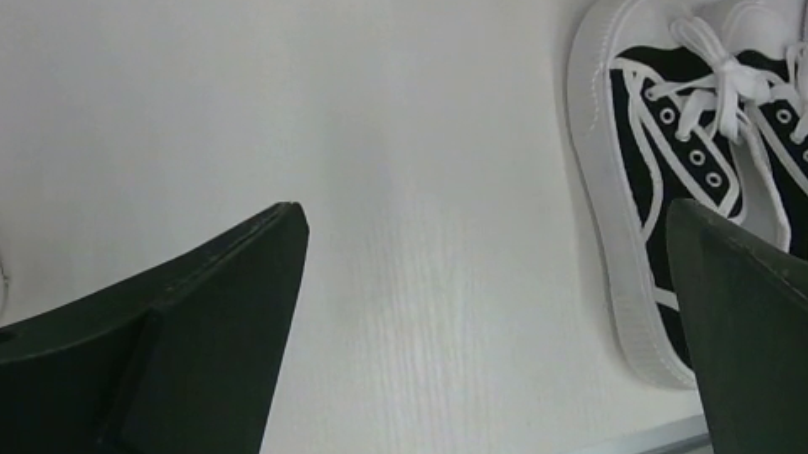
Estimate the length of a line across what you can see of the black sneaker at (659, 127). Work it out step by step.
True span ~ 20.9 cm
Opposite edges: (618, 333), (684, 2)
Span in the image = sqrt((684 - 618)**2 + (333 - 2)**2) = 338 px
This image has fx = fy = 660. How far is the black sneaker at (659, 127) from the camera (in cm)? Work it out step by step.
Distance from the camera = focal length * true span / span in the image = 660 * 20.9 / 338 = 40.8 cm
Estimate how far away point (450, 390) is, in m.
0.347
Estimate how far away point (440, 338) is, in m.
0.349
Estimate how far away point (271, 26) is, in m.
0.340
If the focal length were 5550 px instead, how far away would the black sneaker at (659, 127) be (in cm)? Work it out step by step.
Distance from the camera = focal length * true span / span in the image = 5550 * 20.9 / 338 = 343.2 cm
